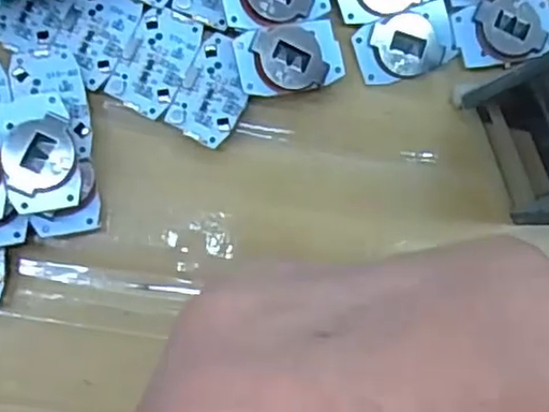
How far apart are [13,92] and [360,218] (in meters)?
0.098

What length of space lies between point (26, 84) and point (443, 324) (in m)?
0.135

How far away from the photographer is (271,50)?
18.2 cm

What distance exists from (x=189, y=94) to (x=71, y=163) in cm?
3.7

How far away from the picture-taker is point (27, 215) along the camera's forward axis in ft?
0.598

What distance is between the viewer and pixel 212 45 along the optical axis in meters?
0.194

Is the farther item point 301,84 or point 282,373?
point 301,84

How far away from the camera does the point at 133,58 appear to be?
0.193 metres

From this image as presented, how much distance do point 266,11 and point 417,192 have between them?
0.214 ft

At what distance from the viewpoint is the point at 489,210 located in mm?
193

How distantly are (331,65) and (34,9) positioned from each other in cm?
8.3

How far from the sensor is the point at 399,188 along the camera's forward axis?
0.195 metres

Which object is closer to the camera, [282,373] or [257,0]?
[282,373]

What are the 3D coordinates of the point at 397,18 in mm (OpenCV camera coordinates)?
(35, -53, 192)

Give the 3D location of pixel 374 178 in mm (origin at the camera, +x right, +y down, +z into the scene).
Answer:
(29, -8, 195)

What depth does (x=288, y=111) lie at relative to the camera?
19.7cm

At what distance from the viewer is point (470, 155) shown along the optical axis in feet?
0.639

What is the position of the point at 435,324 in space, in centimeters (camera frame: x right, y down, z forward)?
(2.3, 1.7, 9.6)

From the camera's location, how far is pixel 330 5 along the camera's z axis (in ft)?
0.628
